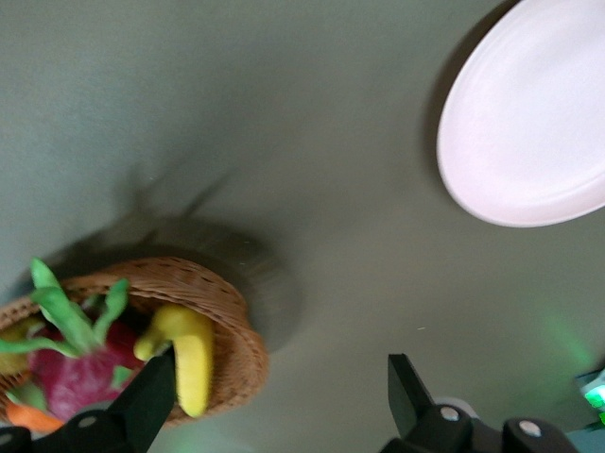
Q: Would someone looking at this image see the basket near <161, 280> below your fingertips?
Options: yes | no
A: no
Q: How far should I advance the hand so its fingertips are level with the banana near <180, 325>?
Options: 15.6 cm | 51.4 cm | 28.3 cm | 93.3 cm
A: 15.6 cm
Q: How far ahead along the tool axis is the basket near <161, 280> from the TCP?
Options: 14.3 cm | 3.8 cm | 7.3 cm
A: 14.3 cm
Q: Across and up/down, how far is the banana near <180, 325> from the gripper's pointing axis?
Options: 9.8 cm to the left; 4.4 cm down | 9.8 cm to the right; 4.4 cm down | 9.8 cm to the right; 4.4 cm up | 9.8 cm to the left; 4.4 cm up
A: 9.8 cm to the left; 4.4 cm down
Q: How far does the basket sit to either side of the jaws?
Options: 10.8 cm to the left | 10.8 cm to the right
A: 10.8 cm to the left
